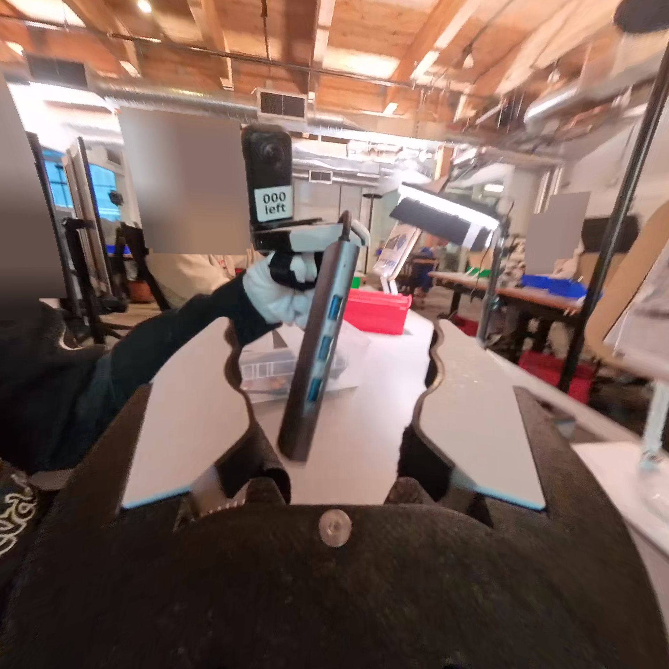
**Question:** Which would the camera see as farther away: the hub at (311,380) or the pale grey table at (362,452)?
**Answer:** the pale grey table

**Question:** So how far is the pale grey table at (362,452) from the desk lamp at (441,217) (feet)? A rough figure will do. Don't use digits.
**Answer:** two feet

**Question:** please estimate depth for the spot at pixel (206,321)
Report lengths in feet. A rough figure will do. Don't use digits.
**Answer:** one foot

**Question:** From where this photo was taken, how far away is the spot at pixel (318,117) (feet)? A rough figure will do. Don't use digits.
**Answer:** thirteen feet

